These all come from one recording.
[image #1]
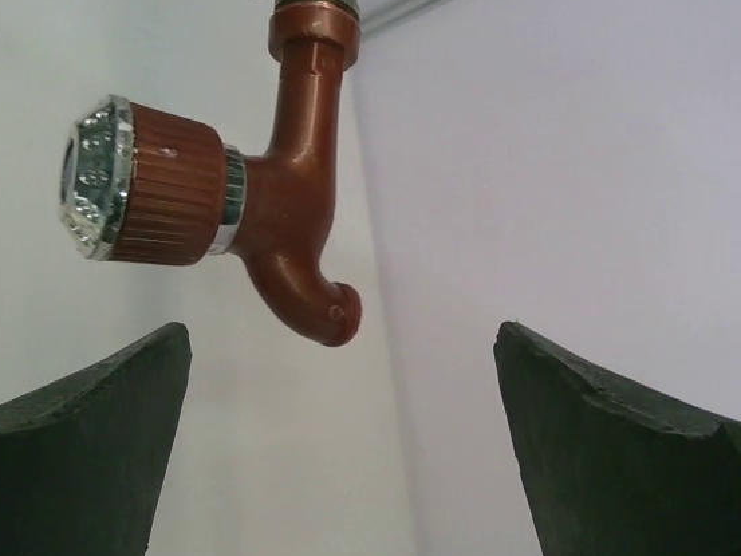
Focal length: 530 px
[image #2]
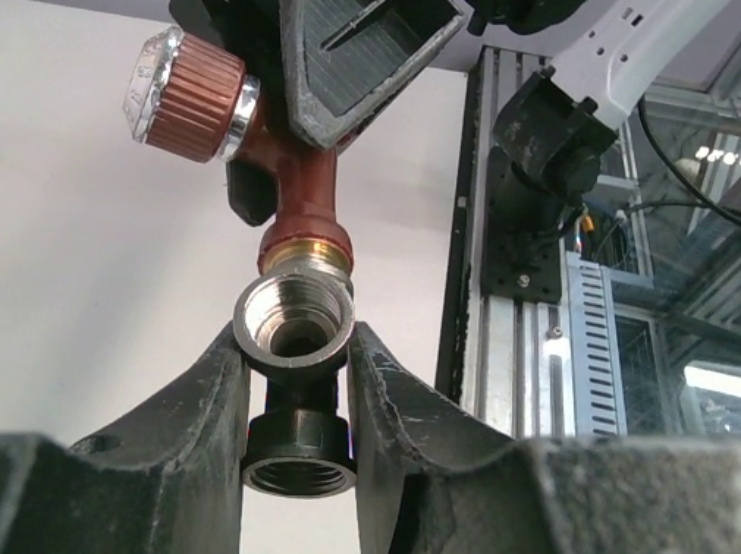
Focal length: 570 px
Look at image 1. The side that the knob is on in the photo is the left.
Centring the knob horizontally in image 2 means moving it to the right.
